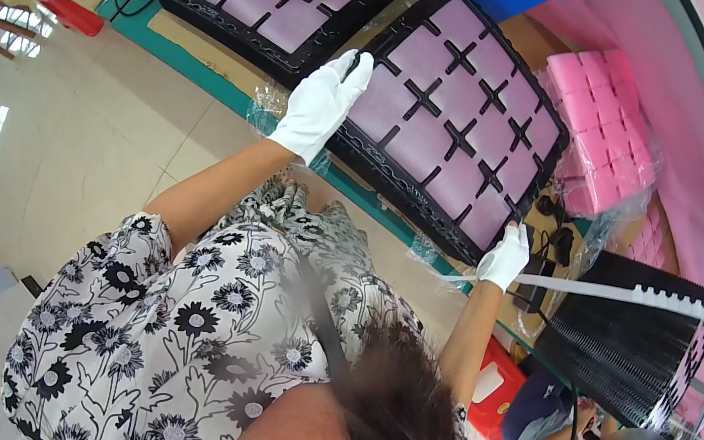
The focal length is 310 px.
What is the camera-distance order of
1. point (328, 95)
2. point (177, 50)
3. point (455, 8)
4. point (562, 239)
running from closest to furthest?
point (328, 95)
point (455, 8)
point (177, 50)
point (562, 239)

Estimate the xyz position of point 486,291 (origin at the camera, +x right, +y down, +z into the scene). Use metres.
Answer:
(0.192, 0.099, 0.403)

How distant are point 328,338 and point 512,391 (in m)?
1.38

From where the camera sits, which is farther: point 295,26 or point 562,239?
point 562,239

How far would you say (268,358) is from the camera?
0.536ft

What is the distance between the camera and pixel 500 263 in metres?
0.41

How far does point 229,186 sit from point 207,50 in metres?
0.37

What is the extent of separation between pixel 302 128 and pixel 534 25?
0.76 metres

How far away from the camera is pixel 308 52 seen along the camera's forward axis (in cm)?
41.4

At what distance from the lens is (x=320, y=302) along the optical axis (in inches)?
9.17

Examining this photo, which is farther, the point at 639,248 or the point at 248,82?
the point at 639,248

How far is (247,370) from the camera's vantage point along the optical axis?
0.471 ft

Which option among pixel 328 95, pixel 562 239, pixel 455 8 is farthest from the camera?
pixel 562 239

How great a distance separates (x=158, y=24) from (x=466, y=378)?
2.775 ft

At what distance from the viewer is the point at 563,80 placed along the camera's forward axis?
477mm

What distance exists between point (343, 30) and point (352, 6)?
52 millimetres

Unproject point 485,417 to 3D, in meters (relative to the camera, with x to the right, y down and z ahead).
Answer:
(0.608, 0.875, 1.086)

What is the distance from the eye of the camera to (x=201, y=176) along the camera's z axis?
11.88 inches

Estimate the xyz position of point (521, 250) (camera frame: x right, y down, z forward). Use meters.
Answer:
(0.253, 0.040, 0.411)

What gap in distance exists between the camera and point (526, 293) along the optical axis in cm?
62.2

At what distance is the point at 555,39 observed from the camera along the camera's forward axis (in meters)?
0.61

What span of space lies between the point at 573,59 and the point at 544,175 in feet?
0.99
